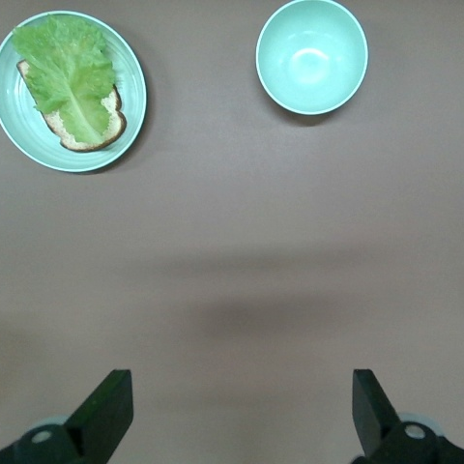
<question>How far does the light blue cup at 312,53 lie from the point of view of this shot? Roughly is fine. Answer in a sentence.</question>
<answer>The camera is 488 millimetres from the light blue cup at 312,53.</answer>
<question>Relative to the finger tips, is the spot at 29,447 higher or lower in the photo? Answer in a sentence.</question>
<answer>The spot at 29,447 is lower in the photo.</answer>
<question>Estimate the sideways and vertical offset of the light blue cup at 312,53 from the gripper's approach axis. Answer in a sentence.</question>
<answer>The alignment correction needed for the light blue cup at 312,53 in the tool frame is 70 millimetres right and 272 millimetres up.</answer>
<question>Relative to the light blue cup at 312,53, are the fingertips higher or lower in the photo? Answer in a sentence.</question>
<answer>In the photo, the fingertips appear lower than the light blue cup at 312,53.</answer>
